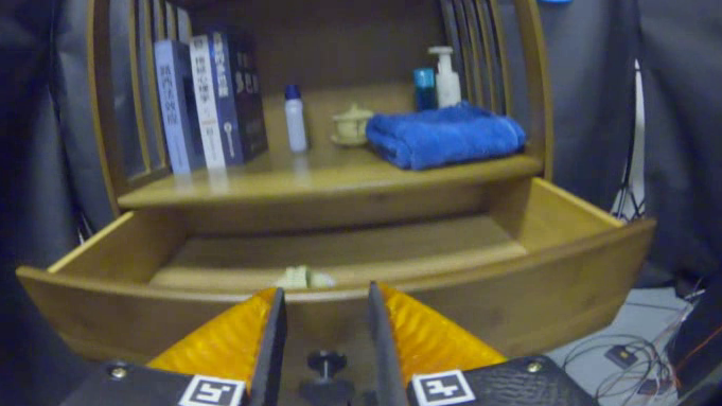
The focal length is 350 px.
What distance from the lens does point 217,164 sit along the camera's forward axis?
540 millimetres

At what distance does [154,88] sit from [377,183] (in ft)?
1.311

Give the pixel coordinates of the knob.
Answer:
(327, 367)

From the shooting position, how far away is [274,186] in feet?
1.289

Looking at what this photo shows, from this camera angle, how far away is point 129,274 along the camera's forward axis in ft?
1.115

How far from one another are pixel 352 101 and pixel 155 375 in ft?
2.197

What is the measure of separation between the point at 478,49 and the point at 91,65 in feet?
1.881

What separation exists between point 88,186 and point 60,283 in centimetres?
58.1

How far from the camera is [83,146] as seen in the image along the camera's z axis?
1.810 ft

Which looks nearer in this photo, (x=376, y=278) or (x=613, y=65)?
(x=376, y=278)

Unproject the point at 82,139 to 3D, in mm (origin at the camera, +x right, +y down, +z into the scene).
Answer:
(-586, -132, 547)

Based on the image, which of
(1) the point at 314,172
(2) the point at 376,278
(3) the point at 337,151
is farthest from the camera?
(3) the point at 337,151

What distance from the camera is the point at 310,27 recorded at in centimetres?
60.6

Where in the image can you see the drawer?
(341,293)

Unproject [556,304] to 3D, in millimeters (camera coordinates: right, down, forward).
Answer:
(127, 80, 192)

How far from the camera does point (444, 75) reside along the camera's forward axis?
22.45 inches

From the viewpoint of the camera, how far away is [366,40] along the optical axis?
62.4 centimetres

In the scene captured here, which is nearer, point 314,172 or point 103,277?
point 103,277

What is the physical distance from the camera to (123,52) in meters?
0.562
